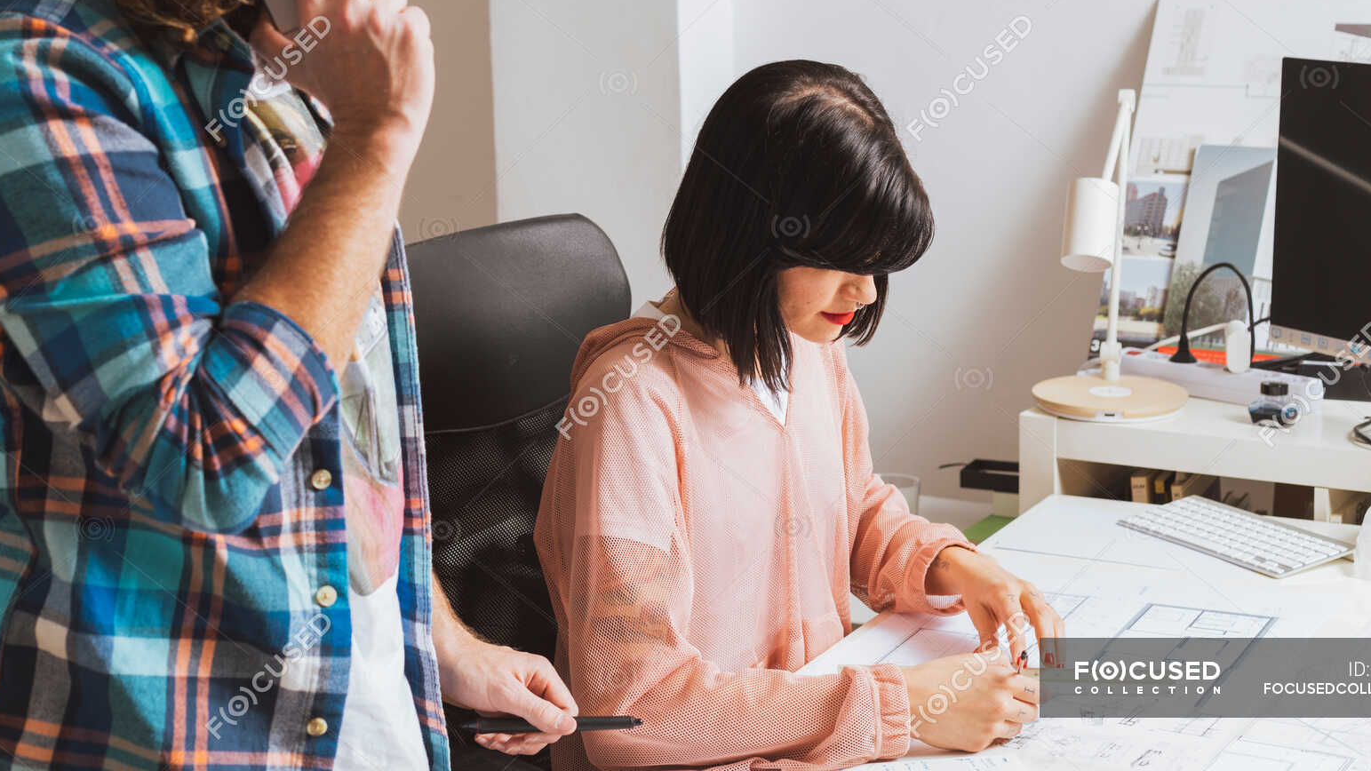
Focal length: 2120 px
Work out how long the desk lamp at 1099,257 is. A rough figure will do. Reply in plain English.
The real-world length of the desk lamp at 1099,257 comes to approximately 0.4 m.
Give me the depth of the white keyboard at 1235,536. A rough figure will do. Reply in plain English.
The z-distance from the camera to the white keyboard at 1235,536 is 2.2 m.
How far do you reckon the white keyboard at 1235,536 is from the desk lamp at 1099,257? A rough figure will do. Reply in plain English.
The straight-line distance between the white keyboard at 1235,536 and the desk lamp at 1099,257 is 0.4 m.
